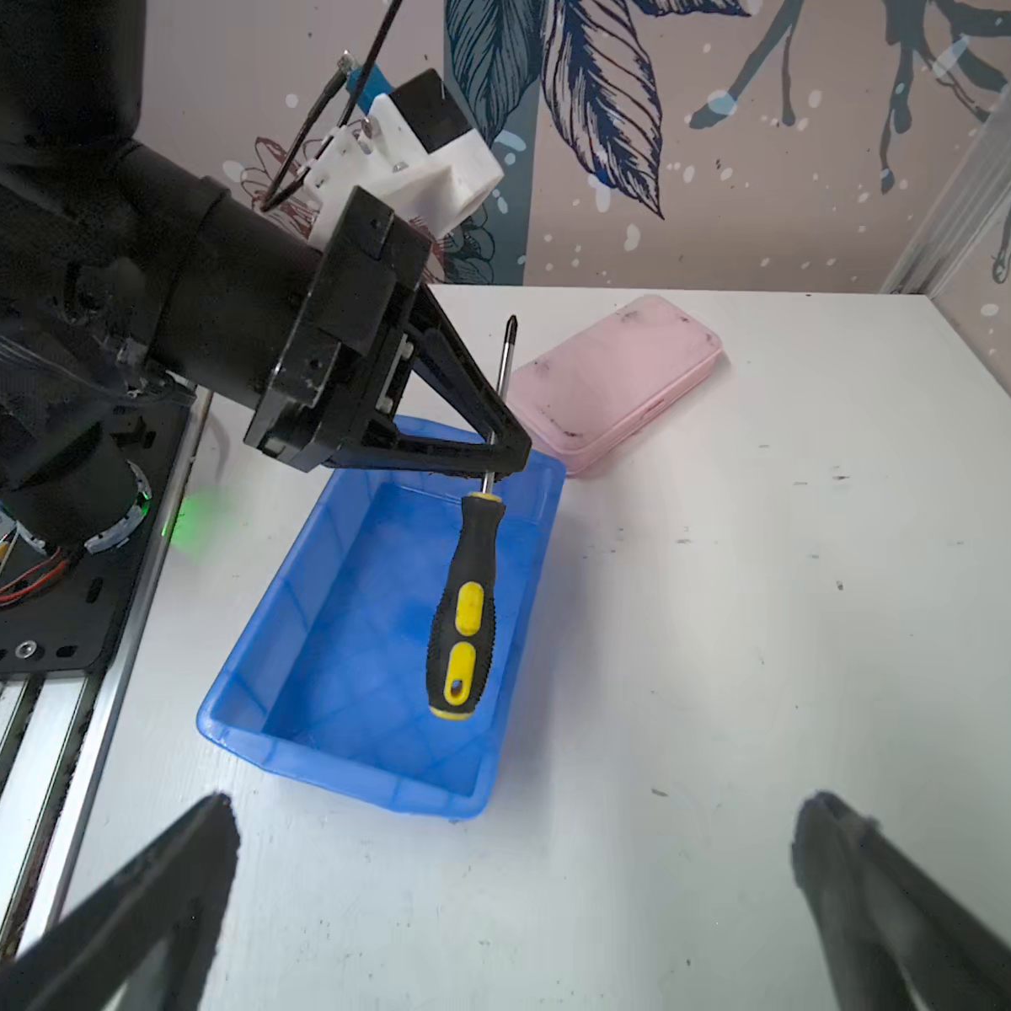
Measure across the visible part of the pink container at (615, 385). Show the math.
Real span ≈ 9.4 cm
Edges: (578, 332), (650, 423)
Apparent span = √((650 − 578)² + (423 − 332)²) = 116 px
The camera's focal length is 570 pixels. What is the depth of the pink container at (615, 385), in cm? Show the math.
Distance = focal length × real span ÷ apparent span = 570 × 9.4 ÷ 116 = 46.2 cm
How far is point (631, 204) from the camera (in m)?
0.58
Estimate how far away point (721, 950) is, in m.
0.27
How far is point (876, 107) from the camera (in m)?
0.53
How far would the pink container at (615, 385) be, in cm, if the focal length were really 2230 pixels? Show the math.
Distance = focal length × real span ÷ apparent span = 2230 × 9.4 ÷ 116 = 180.7 cm
